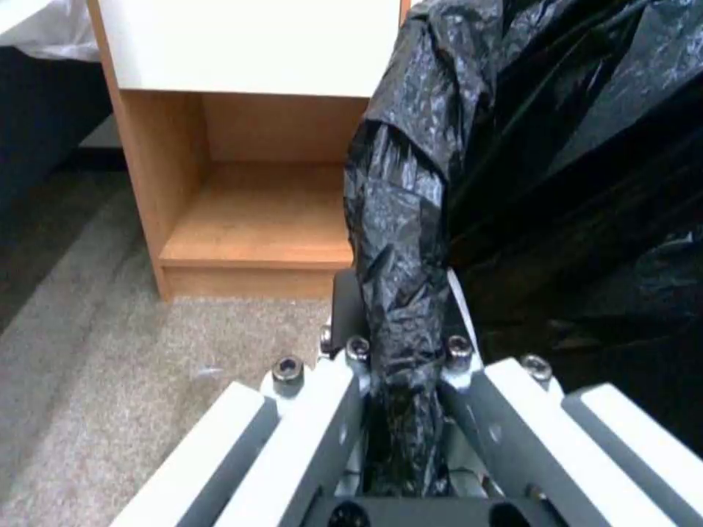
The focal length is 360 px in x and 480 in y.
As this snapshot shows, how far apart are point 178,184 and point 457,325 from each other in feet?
2.180

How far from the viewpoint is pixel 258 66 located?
0.461 meters

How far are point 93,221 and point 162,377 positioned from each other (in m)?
0.414

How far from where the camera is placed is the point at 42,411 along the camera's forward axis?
0.481 meters

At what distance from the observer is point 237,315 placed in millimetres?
615

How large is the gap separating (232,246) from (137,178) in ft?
0.532

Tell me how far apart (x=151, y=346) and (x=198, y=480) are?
578mm

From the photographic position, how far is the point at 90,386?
50.9 centimetres

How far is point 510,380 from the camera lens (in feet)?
0.266

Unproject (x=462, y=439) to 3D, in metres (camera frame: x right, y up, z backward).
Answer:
(0.029, -0.034, -0.092)

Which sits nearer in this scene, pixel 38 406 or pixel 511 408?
pixel 511 408

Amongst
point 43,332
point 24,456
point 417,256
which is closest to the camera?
point 417,256

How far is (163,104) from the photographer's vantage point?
0.591 metres

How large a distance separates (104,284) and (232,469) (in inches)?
28.05

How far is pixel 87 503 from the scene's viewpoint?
1.353 feet

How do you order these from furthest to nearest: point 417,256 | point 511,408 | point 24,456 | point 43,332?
point 43,332
point 24,456
point 417,256
point 511,408

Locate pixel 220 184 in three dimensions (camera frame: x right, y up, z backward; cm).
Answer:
(-27.8, 12.6, -75.5)

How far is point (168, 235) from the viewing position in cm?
61.6

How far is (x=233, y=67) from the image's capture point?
46.0cm

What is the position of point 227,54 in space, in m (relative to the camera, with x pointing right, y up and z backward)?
(-0.158, 0.199, -0.453)

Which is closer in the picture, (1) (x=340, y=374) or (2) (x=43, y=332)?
(1) (x=340, y=374)

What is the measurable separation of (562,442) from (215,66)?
496 millimetres
